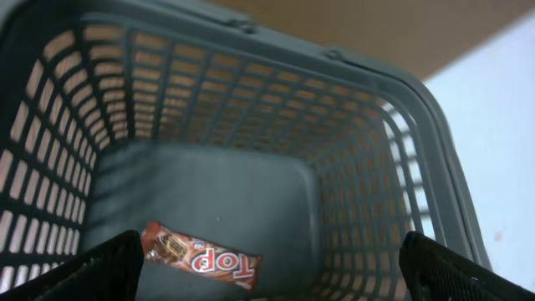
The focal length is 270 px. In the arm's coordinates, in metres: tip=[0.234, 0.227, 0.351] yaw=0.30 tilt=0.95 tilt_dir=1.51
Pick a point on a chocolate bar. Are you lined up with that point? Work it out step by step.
Chocolate bar: at (173, 249)
Spot straight below the gripper: (162, 261)
Gap right in the picture ≈ 0.012 m
Gap up in the picture ≈ 0.015 m
Picture right, in the arm's axes = (cos(yaw), sin(yaw)) = (cos(0.30), sin(0.30)) = (0.955, 0.296)
Picture up, in the arm's axes = (-sin(yaw), cos(yaw)) = (-0.296, 0.955)
Move = gap right × picture right + gap up × picture up = 0.012 × (0.955, 0.296) + 0.015 × (-0.296, 0.955) = (0.007, 0.018) m
Goal = tip + move = (0.234, 0.227) + (0.007, 0.018) = (0.241, 0.245) m
Distance to move = √(0.007² + 0.018²) = 0.019 m
Lined up (within 0.02 m)? 0.019 < 0.02, so yes
